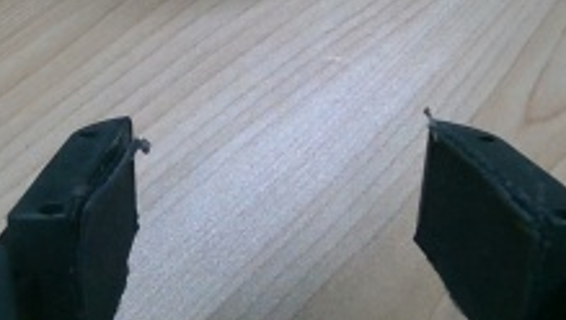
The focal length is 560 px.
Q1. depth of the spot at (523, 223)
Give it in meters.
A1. 0.076

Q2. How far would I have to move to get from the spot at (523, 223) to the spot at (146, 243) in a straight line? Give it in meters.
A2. 0.091

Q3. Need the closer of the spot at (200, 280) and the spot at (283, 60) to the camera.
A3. spot at (200, 280)

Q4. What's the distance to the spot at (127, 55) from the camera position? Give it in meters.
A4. 0.170

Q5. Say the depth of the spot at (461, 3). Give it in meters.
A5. 0.182

